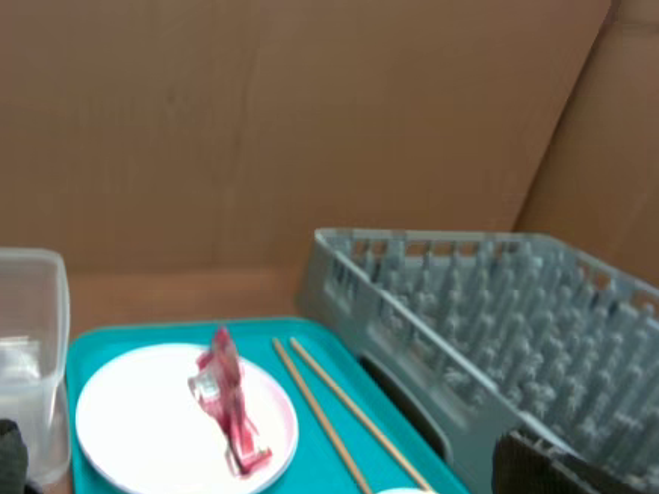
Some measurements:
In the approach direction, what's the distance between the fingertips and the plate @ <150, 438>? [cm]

Roughly 23.3 cm ahead of the tips.

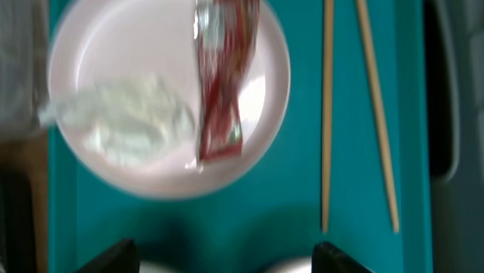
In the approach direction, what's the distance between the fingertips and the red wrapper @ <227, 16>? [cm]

Roughly 17.5 cm ahead of the tips.

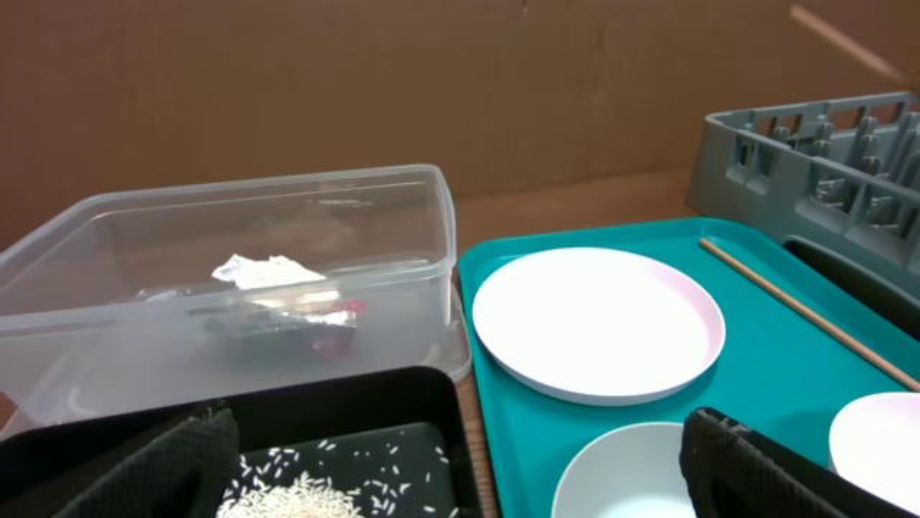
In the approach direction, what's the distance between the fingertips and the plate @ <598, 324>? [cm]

Roughly 24.1 cm ahead of the tips.

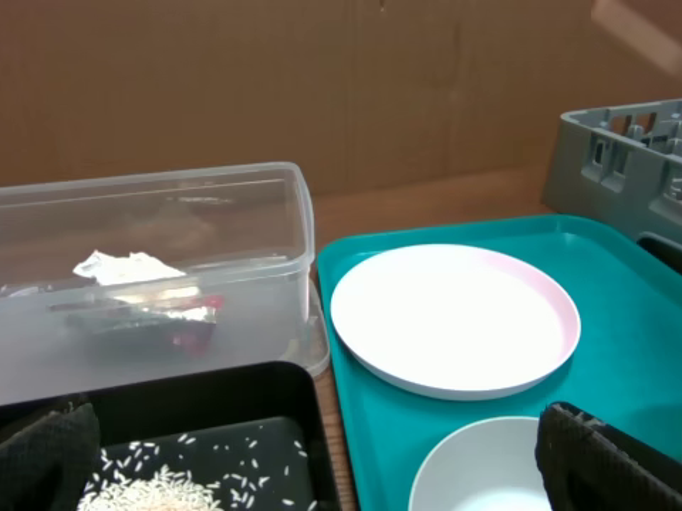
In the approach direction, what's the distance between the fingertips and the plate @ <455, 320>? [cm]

Roughly 24.1 cm ahead of the tips.

